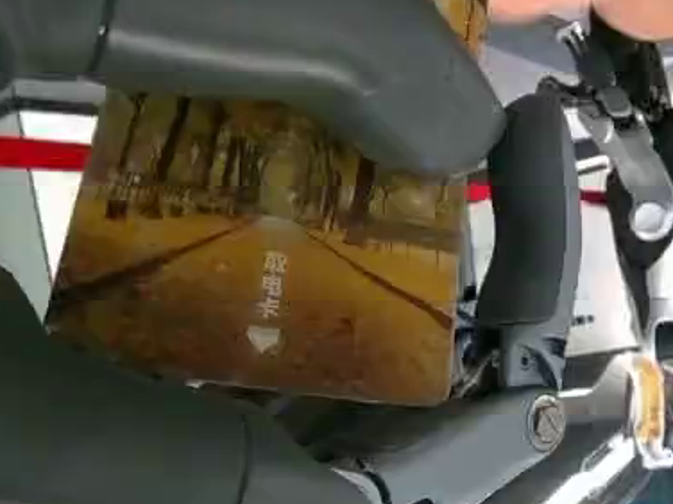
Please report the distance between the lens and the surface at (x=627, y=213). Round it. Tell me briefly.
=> About 167 centimetres from the camera.
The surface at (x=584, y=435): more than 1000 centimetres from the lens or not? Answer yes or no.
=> No
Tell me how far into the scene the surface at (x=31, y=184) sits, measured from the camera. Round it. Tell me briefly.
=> 337 centimetres.
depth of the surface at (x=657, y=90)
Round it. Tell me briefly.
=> About 182 centimetres.
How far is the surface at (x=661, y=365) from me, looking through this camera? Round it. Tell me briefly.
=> I'd say 164 centimetres.
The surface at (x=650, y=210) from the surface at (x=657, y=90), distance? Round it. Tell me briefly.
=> I get 39 centimetres.
